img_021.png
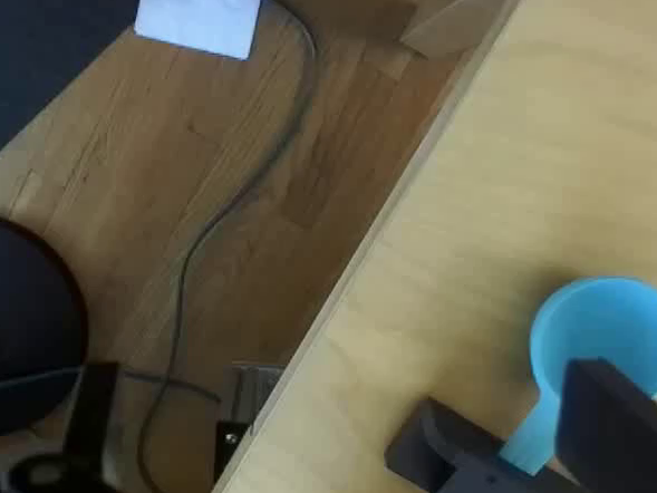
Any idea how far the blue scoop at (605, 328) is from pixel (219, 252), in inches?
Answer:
32.4 in
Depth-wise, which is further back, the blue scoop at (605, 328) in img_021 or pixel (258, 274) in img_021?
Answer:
Pixel (258, 274) in img_021
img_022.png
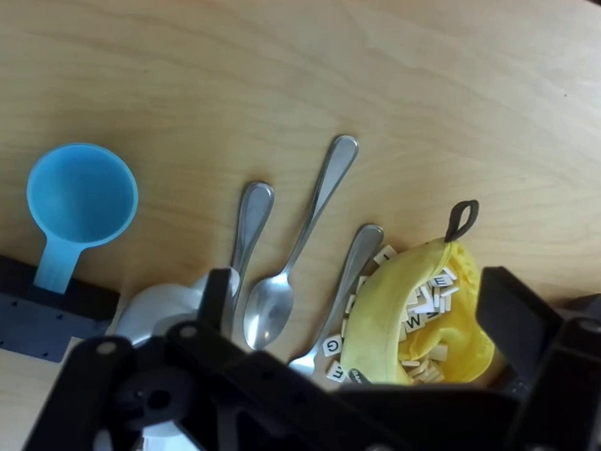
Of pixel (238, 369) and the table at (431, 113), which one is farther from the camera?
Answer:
The table at (431, 113)
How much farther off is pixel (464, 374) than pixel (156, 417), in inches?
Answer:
12.5 in
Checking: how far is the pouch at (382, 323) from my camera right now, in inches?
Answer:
15.2 in
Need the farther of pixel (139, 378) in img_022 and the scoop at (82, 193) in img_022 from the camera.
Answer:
The scoop at (82, 193) in img_022
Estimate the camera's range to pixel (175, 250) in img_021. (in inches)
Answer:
47.4 in
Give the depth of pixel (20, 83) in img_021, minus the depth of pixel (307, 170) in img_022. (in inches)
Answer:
30.5 in
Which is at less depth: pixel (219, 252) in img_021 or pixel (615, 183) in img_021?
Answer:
Pixel (615, 183) in img_021
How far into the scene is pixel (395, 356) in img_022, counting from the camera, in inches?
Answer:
15.2 in
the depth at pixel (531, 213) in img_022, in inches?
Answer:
17.4 in
